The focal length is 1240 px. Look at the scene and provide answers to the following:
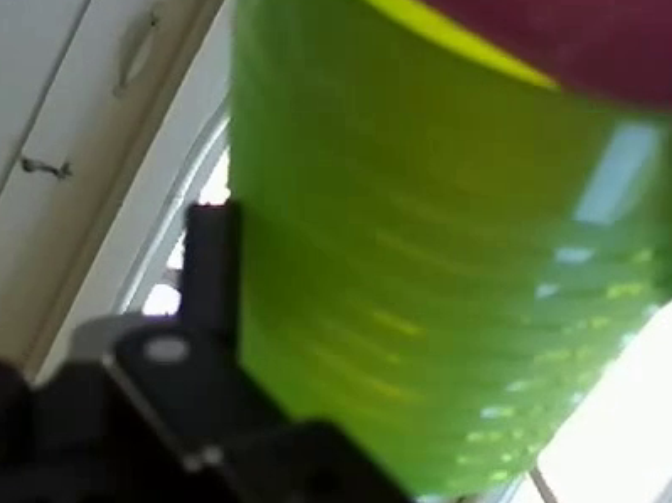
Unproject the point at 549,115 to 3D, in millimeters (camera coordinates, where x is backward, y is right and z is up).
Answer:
(-120, 20, 13)

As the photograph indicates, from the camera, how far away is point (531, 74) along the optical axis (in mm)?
122

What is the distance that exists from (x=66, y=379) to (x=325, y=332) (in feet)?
0.133

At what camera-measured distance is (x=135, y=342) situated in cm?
12.3

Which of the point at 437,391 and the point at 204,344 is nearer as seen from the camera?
the point at 204,344

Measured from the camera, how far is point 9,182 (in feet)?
4.804

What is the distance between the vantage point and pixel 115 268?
1478 mm

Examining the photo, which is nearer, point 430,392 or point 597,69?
point 597,69

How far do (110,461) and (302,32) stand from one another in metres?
0.047

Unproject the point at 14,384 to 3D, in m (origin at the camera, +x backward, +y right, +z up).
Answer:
(-0.114, -0.030, -0.012)

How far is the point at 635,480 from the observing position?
158.0 cm

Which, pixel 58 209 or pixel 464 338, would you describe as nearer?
pixel 464 338

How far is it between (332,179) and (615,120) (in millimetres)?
31

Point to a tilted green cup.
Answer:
(490, 243)

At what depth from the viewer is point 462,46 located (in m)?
0.121

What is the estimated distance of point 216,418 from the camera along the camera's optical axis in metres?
0.108

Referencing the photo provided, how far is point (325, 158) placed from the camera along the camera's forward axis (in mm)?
134

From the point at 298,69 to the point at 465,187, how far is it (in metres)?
0.021
